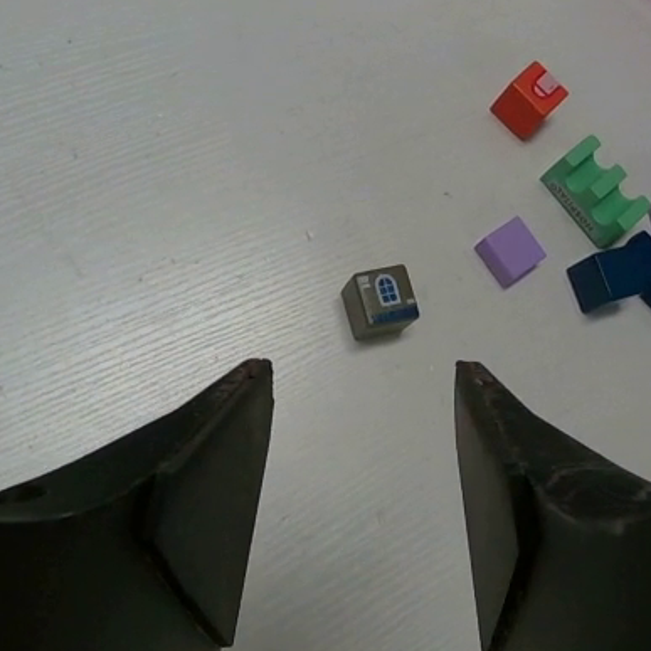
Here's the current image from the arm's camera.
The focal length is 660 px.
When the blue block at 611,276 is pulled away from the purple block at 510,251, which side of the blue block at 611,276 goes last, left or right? left
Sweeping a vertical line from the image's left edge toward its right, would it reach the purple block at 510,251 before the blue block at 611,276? yes
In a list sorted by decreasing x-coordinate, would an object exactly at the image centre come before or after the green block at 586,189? after
